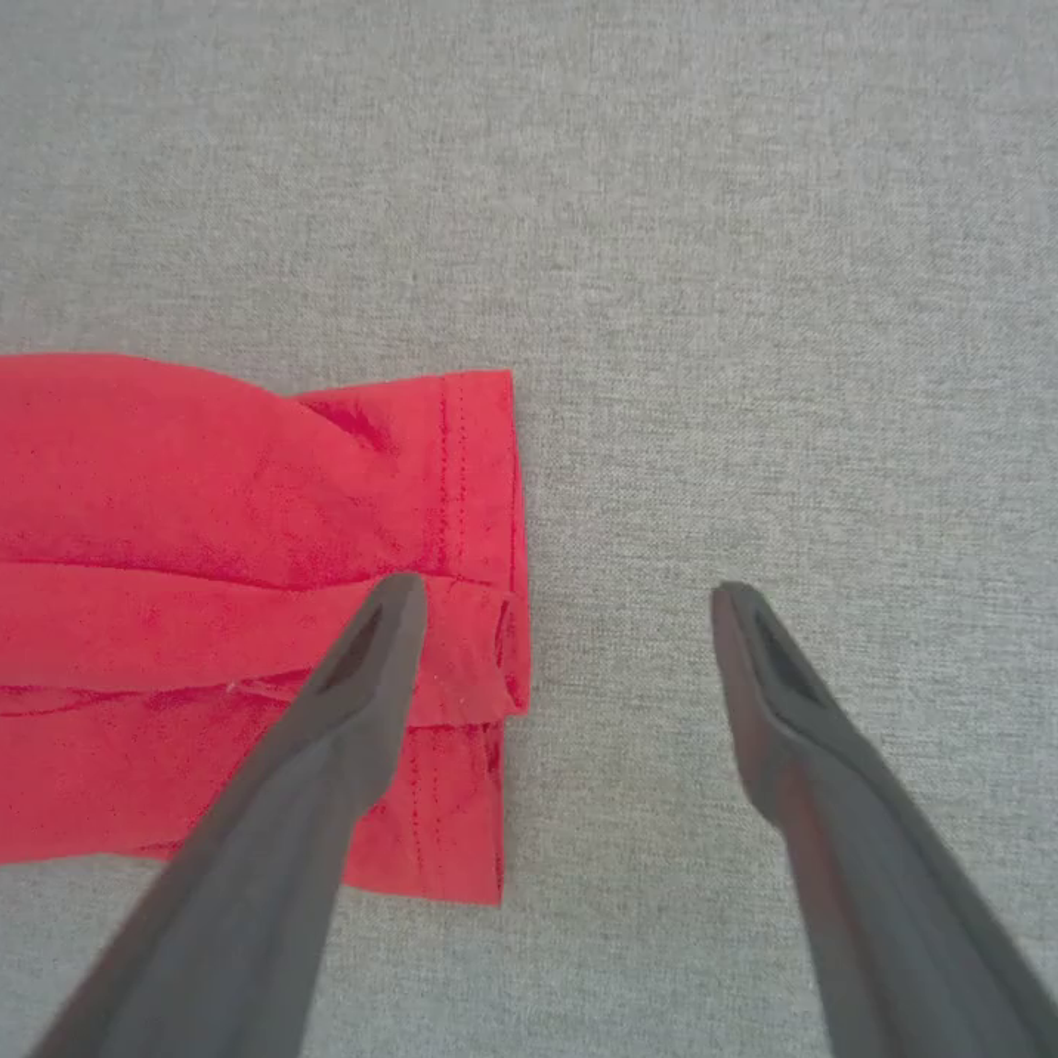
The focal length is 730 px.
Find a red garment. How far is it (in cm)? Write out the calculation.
Location: (83, 537)
Opposite edges: (46, 857), (69, 355)
Span in the image = √((69 - 46)² + (857 - 355)²) = 503 px
Actual span ≈ 12.8 cm
Distance from the camera = focal length · actual span / span in the image = 730 · 12.8 / 503 = 18.6 cm
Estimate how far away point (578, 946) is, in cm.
17.8
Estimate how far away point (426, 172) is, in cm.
19.7
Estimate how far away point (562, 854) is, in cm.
17.8
